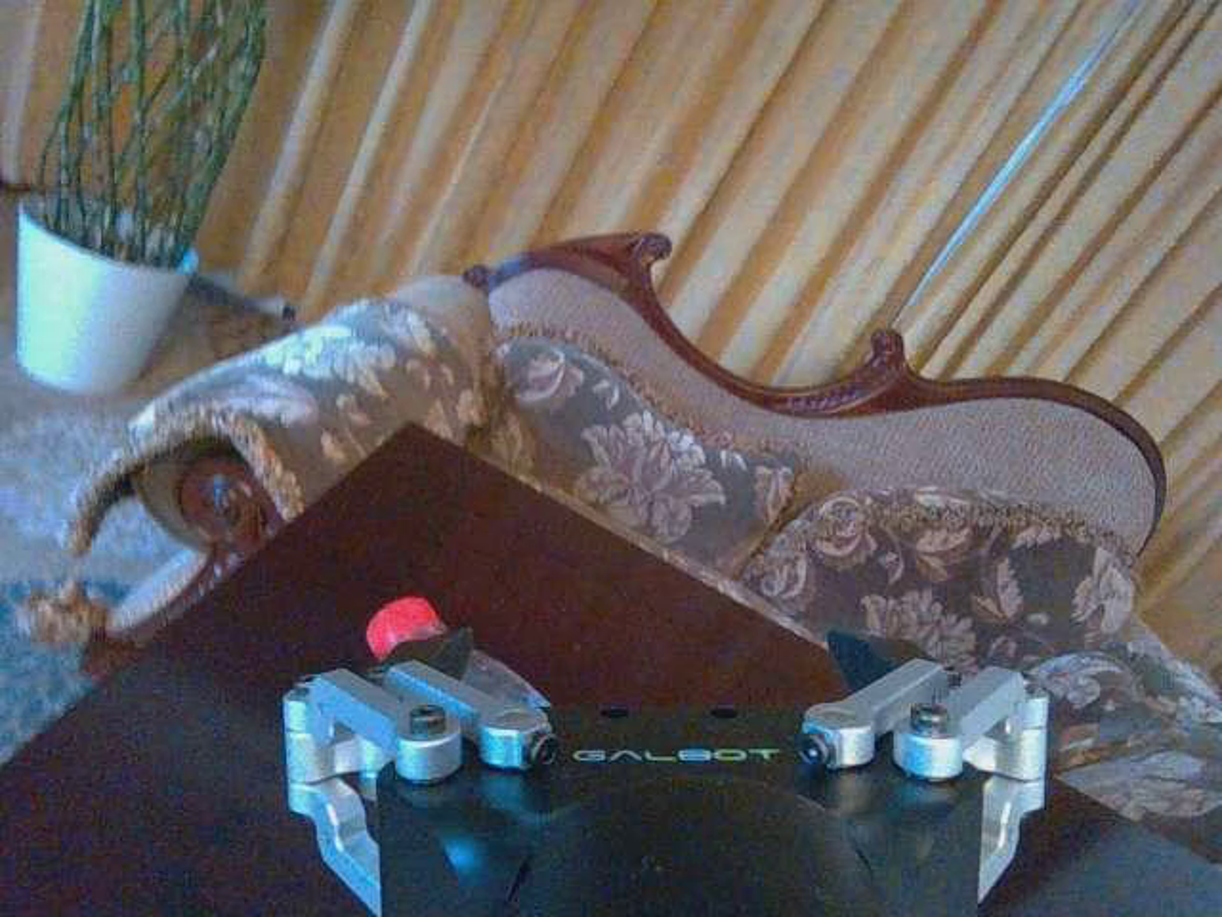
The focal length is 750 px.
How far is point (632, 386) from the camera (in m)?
1.516
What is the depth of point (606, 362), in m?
1.501
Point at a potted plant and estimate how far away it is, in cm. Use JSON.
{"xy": [163, 75], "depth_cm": 144.7}
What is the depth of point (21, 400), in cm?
158.0
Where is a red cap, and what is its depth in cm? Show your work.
Location: (409, 619)
Endpoints: (367, 638), (434, 610)
Apparent size = √((434 − 367)² + (638 − 610)²) = 73 px
Real size ≈ 3.2 cm
Distance = focal length × real size / apparent size = 750 × 3.2 / 73 = 32.9 cm
